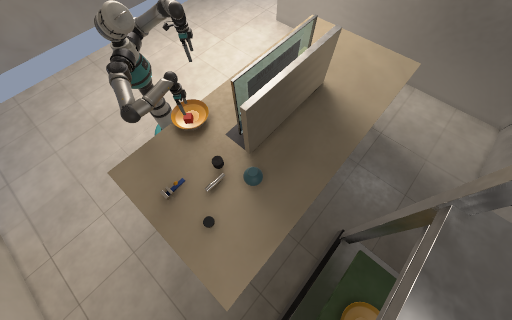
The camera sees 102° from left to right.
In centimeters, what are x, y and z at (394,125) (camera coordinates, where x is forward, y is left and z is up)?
(233.3, -154.4, 38.5)

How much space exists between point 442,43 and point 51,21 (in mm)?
4817

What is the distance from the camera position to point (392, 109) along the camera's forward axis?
243.4 centimetres

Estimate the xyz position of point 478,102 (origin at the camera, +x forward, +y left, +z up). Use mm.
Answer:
(2244, -2387, 617)

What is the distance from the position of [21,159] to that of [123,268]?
1728 mm

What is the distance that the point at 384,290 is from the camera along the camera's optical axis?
3.958 ft

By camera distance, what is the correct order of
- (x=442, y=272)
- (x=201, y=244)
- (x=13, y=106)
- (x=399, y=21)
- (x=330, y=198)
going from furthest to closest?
(x=13, y=106) → (x=399, y=21) → (x=330, y=198) → (x=201, y=244) → (x=442, y=272)

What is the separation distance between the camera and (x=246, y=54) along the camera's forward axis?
114.60 inches

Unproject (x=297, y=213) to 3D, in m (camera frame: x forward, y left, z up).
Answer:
(1.165, -0.231, -0.298)

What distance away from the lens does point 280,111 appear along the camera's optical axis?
4.257ft

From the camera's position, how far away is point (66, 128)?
7.855 ft

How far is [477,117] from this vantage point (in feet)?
7.69

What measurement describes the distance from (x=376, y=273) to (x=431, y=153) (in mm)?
1618

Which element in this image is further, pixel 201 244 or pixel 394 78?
pixel 394 78

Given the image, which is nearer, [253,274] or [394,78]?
[253,274]

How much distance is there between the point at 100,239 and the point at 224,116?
157.2 cm

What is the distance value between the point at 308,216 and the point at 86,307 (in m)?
1.92

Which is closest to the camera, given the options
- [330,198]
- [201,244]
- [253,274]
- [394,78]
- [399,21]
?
[253,274]

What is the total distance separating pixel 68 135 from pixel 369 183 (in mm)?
3264

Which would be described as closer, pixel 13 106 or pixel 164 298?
pixel 164 298

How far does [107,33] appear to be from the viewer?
3.351 ft

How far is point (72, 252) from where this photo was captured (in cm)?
180.1

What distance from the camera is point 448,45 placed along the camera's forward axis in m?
2.09
